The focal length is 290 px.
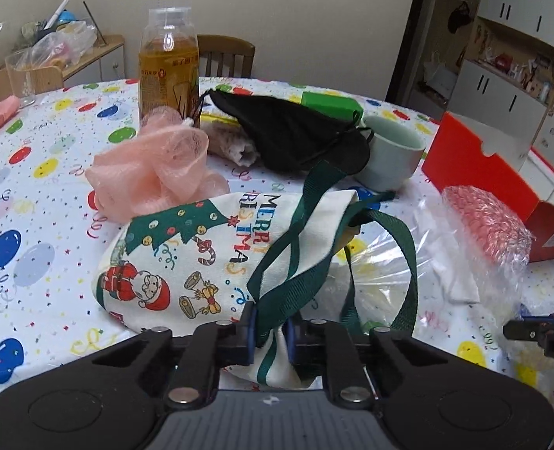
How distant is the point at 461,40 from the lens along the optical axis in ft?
6.623

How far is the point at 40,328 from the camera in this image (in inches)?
5.97

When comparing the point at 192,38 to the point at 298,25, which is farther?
the point at 298,25

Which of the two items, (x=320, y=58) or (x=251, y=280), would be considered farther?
(x=320, y=58)

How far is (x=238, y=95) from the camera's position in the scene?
0.322 meters

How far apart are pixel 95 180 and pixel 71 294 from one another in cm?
8.9

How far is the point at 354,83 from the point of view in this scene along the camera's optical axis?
1.244 metres

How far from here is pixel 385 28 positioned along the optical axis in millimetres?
1058

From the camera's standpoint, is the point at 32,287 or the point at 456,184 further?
the point at 456,184

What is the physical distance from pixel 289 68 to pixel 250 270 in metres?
1.246

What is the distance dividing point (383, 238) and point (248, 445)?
10.23 inches

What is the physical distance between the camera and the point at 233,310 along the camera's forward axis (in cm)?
13.6

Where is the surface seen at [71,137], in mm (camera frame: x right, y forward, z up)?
(-305, 347, 136)

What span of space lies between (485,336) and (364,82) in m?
1.324

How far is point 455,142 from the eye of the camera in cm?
33.4

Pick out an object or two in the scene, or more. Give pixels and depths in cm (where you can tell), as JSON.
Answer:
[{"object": "tea bottle", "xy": [168, 64], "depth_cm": 22.9}, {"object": "black cloth pouch", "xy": [293, 135], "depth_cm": 32.7}, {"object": "balloon-print tablecloth", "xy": [31, 213], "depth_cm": 22.8}, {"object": "pale green cup", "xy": [390, 150], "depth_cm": 28.8}, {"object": "green block", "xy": [332, 103], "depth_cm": 46.9}, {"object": "pink mesh sponge", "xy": [156, 166]}]

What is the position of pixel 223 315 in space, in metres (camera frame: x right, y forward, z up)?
(-0.026, 0.138, -0.044)

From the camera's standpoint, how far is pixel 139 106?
0.265m
